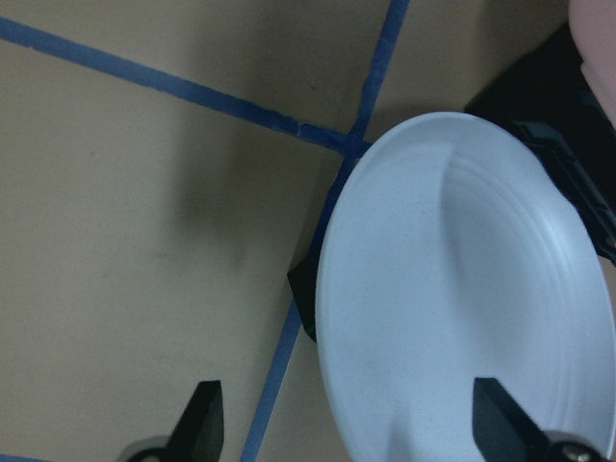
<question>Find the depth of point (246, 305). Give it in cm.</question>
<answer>26.3 cm.</answer>
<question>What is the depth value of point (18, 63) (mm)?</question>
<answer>216 mm.</answer>
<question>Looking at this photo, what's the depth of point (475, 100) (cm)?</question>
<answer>25.6 cm.</answer>
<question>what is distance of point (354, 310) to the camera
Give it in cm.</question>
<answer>20.7 cm.</answer>
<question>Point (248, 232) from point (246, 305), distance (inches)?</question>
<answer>1.7 in.</answer>
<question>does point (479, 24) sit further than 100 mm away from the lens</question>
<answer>Yes.</answer>
